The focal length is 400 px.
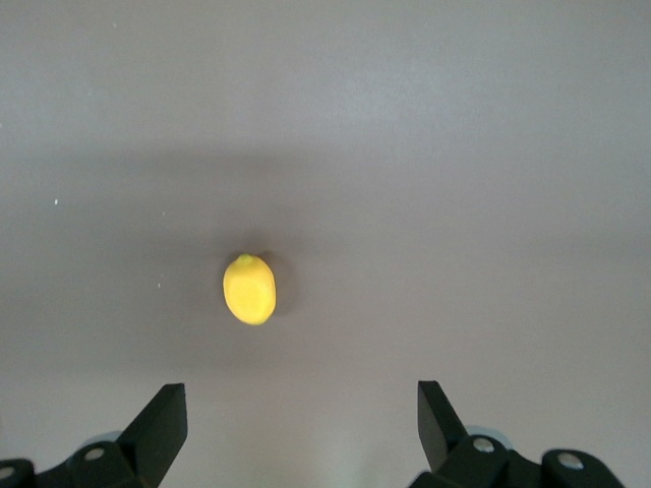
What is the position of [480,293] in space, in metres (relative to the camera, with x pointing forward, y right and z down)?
(0.528, 0.205, 0.064)

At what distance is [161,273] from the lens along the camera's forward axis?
0.51m

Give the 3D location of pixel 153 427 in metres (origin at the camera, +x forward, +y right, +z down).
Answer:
(0.120, -0.054, 0.056)

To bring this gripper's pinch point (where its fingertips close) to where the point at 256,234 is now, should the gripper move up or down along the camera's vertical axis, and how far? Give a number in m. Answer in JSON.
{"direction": "up", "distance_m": 0.074}

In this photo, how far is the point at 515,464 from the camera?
0.330 feet

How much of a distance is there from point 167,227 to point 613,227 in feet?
1.88

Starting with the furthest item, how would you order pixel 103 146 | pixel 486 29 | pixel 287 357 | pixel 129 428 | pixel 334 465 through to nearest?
pixel 334 465, pixel 287 357, pixel 103 146, pixel 486 29, pixel 129 428

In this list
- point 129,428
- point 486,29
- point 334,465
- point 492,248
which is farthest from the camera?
point 334,465

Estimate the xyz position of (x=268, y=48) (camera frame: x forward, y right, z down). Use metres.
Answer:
(0.436, -0.067, -0.220)

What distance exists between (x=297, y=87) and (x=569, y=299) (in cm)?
45.2

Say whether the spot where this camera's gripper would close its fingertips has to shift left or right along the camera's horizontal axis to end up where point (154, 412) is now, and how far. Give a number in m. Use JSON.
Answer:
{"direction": "left", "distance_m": 0.045}

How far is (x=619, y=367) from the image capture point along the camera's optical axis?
56.7 centimetres

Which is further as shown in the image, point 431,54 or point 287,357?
point 287,357

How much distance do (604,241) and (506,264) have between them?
13.1 centimetres

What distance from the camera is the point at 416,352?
0.55 m

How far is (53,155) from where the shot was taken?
1.523 feet

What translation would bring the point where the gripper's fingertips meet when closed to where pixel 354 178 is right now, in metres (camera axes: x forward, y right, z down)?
(0.316, 0.043, -0.142)

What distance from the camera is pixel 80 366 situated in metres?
0.55

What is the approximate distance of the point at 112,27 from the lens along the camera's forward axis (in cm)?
42.7

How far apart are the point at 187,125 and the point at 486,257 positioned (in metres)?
0.41

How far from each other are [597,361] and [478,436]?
58.4 centimetres

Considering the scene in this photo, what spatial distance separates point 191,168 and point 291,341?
0.26 metres

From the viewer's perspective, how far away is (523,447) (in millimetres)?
607

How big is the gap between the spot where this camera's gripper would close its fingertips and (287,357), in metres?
0.40

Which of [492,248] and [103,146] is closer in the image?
[103,146]

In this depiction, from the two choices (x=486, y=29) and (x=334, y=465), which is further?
(x=334, y=465)

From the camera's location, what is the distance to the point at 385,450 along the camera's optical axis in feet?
1.98
